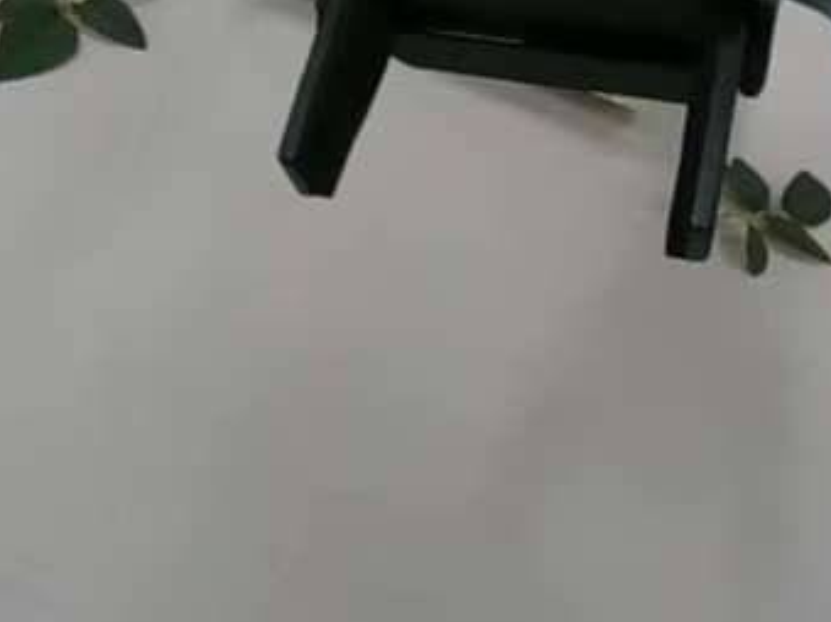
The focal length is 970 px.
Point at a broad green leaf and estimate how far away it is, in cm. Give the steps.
Pixel: (113, 20)
Edge pixels: (82, 3), (146, 35)
Size in pixels = sqrt((146 - 82)**2 + (35 - 3)**2) = 72 px
Physical size ~ 4.7 cm
Depth = focal length * physical size / size in pixels = 970 * 4.7 / 72 = 63.3 cm
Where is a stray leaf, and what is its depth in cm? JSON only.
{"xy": [748, 177], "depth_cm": 73.3}
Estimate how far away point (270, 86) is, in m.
0.644
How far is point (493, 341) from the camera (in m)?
0.535
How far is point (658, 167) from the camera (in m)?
0.719
